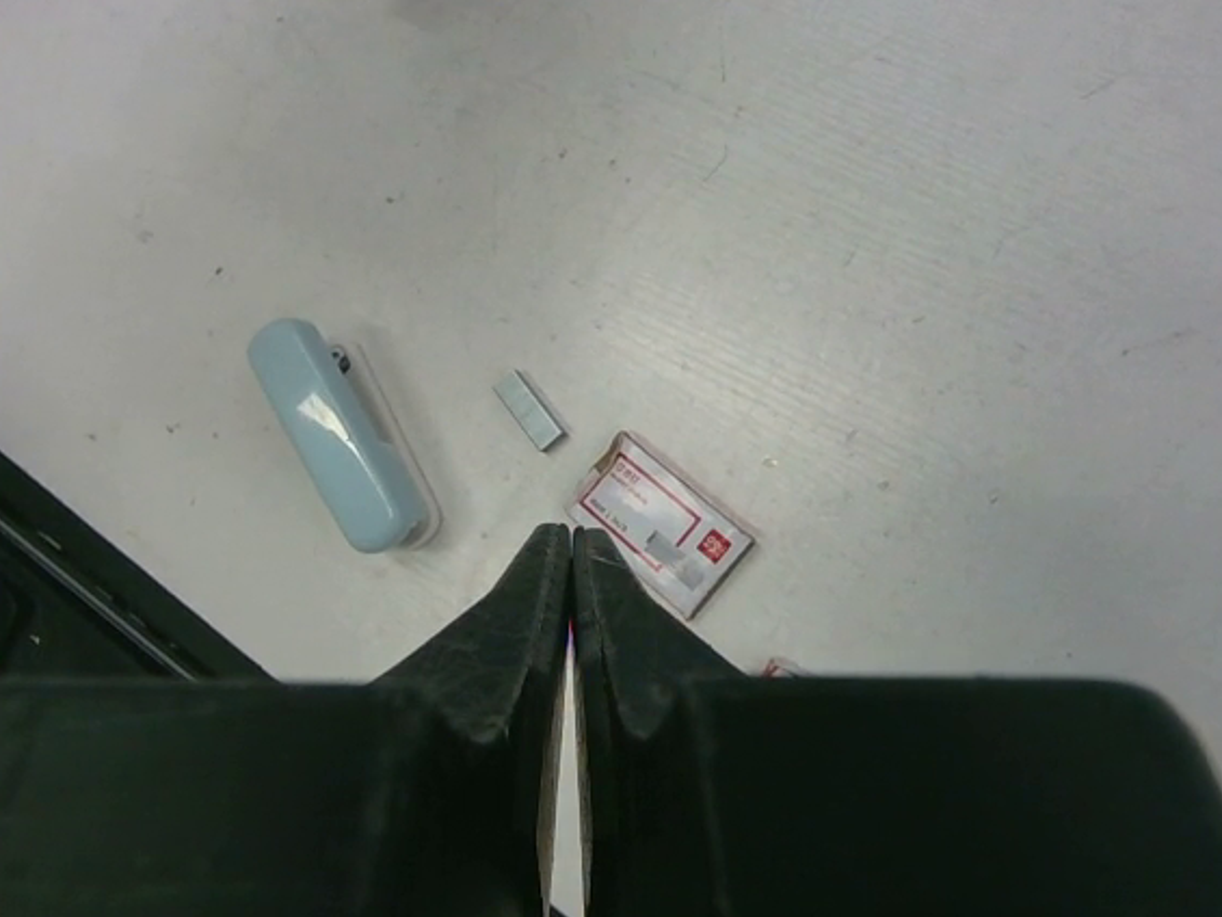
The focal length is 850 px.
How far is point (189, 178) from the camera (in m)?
0.433
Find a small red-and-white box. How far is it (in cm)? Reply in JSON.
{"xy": [662, 524], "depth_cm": 32.6}
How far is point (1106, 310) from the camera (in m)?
0.303
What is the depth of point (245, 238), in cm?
41.7
